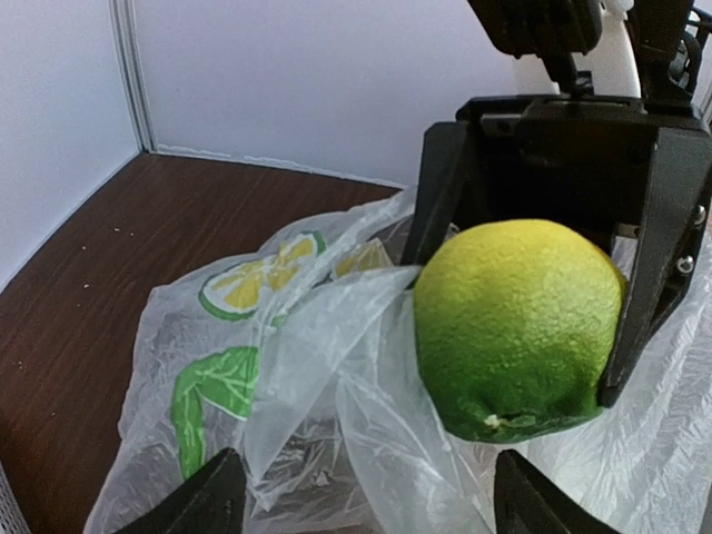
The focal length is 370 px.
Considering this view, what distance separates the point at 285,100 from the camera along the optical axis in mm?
577

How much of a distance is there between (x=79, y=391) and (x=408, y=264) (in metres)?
0.387

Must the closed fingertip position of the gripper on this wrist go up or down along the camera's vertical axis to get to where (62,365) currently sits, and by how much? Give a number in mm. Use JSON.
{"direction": "down", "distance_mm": 45}

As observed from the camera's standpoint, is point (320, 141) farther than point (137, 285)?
Yes

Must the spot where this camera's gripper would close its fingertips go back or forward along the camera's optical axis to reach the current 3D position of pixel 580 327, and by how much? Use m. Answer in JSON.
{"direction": "back", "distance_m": 0.020}

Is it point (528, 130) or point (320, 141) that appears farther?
point (320, 141)

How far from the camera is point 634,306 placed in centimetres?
7.4

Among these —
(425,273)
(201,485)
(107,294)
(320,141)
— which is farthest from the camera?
(320,141)

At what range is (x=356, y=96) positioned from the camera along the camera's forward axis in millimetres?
548

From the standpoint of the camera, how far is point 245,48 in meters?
0.517

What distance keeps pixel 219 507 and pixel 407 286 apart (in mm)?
77

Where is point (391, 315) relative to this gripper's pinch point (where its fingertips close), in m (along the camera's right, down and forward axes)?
(0.006, -0.043, 0.005)

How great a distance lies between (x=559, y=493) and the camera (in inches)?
2.59

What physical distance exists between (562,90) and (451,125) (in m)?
0.048

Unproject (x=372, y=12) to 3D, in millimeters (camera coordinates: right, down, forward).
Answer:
(10, -382, 447)

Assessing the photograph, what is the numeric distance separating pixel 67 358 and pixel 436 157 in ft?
1.427

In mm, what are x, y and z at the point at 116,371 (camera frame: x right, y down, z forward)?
(-263, 98, 329)

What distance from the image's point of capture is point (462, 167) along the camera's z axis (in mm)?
130

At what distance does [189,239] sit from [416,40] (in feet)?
1.405

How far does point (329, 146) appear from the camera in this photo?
62.6cm

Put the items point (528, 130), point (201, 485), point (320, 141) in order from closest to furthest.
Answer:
1. point (201, 485)
2. point (528, 130)
3. point (320, 141)

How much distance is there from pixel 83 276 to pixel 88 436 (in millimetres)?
234

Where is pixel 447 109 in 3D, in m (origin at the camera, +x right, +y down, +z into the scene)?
(0.128, -0.262, 0.532)

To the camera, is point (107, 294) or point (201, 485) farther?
point (107, 294)

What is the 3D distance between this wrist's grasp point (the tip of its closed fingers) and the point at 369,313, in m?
0.044

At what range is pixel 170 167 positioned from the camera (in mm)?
597

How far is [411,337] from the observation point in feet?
0.303
